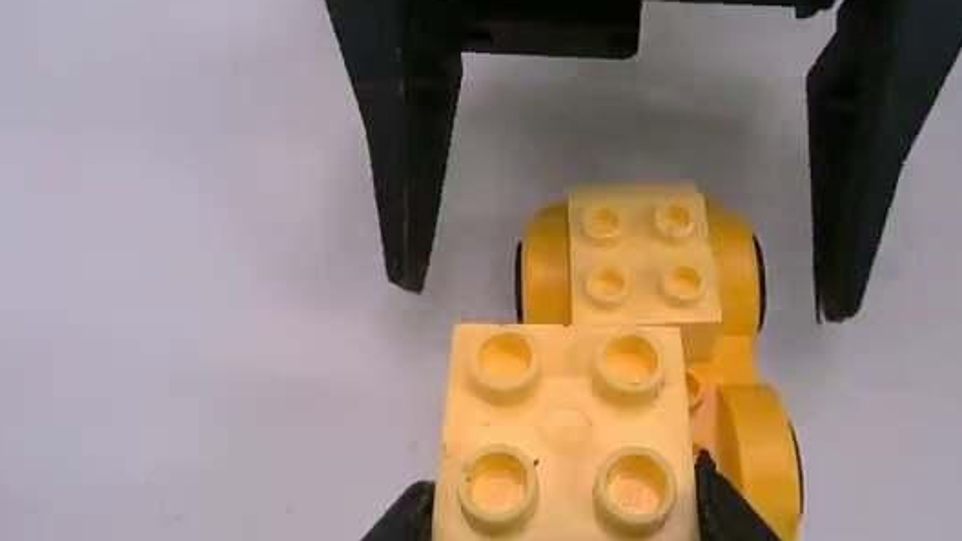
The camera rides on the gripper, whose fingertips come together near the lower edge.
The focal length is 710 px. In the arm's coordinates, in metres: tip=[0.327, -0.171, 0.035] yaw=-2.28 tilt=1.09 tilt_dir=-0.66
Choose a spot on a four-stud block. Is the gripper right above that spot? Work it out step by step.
Four-stud block: at (565, 487)
Going straight down, the gripper lands at: (567, 516)
Error right in the picture: about 0.001 m
Error up in the picture: about 0.001 m
Picture right, in the arm's axes = (cos(yaw), sin(yaw)) = (cos(-2.28), sin(-2.28)) = (-0.651, -0.759)
Picture up, in the arm's axes = (-sin(yaw), cos(yaw)) = (0.759, -0.651)
Move = error right * picture right + error up * picture up = 0.001 * (-0.651, -0.759) + 0.001 * (0.759, -0.651) = (0.000, -0.001) m
Target = tip + move = (0.327, -0.171) + (0.000, -0.001) = (0.327, -0.172) m
Distance to move = sqrt(0.000^2 + (-0.001)^2) = 0.001 m
Lined up (within 0.02 m)? 0.001 < 0.02, so yes
